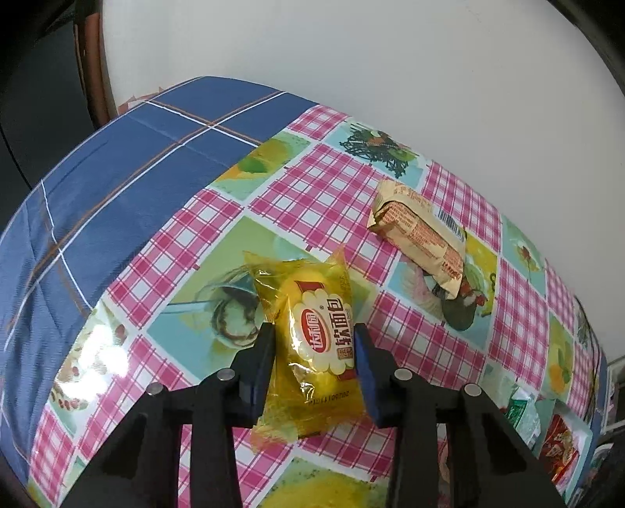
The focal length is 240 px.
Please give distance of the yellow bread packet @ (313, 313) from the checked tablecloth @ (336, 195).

around 130 millimetres

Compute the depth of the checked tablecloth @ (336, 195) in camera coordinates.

around 205 millimetres

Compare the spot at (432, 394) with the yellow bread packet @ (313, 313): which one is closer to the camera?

the spot at (432, 394)

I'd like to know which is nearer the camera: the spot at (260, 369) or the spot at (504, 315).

the spot at (260, 369)

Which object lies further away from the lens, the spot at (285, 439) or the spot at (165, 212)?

the spot at (165, 212)

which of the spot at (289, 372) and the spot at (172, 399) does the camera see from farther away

the spot at (289, 372)

